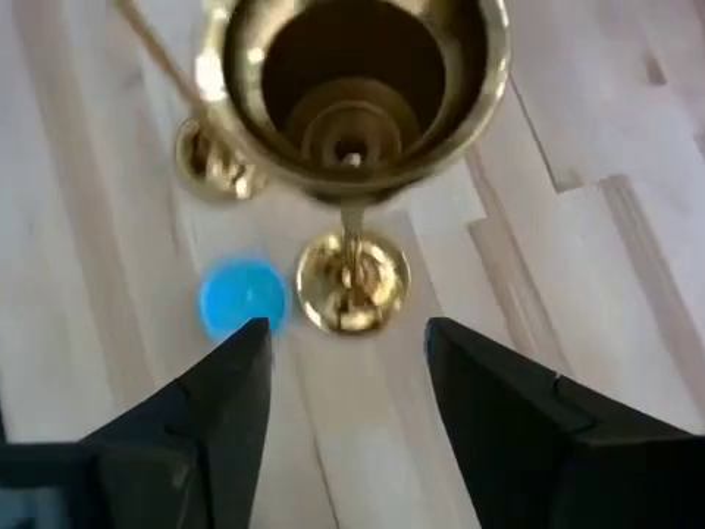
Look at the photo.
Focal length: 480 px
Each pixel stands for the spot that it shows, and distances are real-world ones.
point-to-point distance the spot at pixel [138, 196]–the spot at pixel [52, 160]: 66 mm
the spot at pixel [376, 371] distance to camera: 280 mm
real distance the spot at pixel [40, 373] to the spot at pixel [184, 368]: 92 mm
